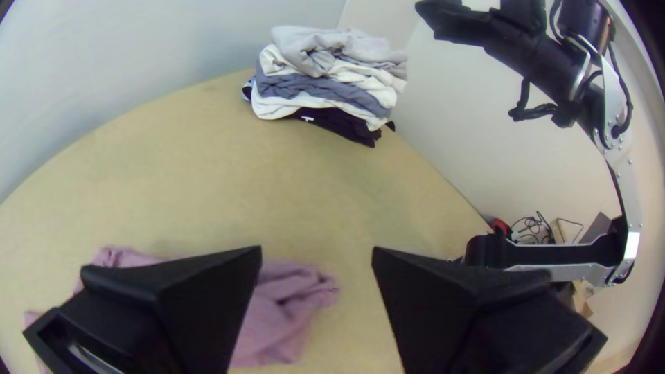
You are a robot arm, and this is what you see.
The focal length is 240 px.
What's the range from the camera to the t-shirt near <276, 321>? It's roughly 26.3 cm from the lens.
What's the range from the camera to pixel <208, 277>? It's roughly 6.3 cm from the lens.
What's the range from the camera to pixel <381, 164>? It's roughly 48.8 cm from the lens.
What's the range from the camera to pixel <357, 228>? It's roughly 38.0 cm from the lens.
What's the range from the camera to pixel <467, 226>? It's roughly 46.9 cm from the lens.
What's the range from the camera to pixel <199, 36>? It's roughly 42.9 cm from the lens.
